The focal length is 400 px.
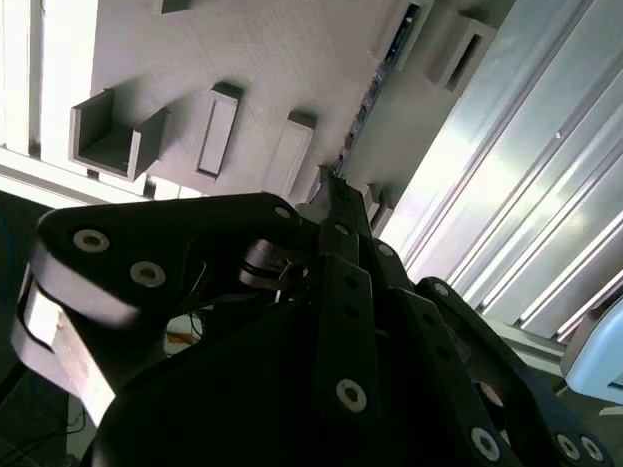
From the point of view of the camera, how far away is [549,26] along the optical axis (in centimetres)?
21.6

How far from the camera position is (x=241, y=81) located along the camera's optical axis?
0.760 feet

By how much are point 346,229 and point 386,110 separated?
0.438 ft

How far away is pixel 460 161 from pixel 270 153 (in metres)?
0.12

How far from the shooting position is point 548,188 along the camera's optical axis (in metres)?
0.27

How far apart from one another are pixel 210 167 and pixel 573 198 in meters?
0.25

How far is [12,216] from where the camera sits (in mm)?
1266

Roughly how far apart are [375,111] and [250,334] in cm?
19.3

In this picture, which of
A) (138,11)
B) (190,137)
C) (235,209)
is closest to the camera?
(235,209)

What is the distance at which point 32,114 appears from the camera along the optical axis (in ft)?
0.83

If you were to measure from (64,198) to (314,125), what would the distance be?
0.19 metres

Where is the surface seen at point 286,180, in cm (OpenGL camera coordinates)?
(-1.6, 3.4, -25.5)

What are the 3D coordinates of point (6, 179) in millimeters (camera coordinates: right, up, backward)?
(-219, 39, -280)

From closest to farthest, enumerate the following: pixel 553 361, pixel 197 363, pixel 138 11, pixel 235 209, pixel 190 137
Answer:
pixel 197 363 < pixel 235 209 < pixel 138 11 < pixel 190 137 < pixel 553 361

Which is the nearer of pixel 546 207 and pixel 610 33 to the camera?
pixel 610 33

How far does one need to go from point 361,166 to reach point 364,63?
0.06m

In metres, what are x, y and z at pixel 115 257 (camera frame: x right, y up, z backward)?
(-0.038, -0.005, -0.076)

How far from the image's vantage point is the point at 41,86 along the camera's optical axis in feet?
0.80

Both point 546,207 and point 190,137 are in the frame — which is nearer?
point 190,137

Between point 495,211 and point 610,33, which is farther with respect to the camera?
point 495,211

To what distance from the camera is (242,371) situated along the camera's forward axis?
0.229 ft

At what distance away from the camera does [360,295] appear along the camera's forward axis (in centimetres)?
9.4

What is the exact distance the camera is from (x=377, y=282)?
0.376 ft
